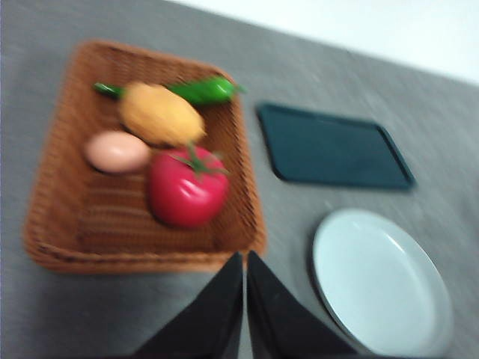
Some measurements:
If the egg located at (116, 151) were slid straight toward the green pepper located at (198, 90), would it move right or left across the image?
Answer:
right
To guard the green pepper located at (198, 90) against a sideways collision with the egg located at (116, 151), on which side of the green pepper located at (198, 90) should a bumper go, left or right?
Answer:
left
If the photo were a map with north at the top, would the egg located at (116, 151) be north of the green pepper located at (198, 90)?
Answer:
no
